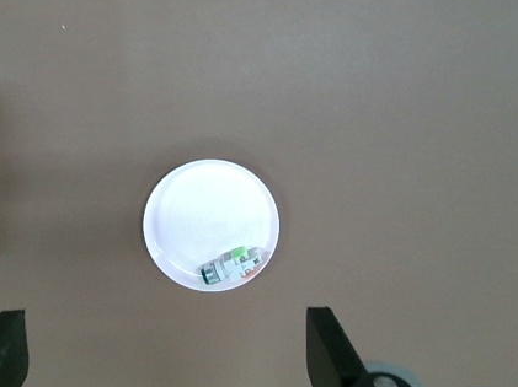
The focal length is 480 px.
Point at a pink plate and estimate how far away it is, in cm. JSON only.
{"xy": [211, 216], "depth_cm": 65.9}
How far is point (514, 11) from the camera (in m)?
0.62
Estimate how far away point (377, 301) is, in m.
0.67
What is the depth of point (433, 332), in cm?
67.0
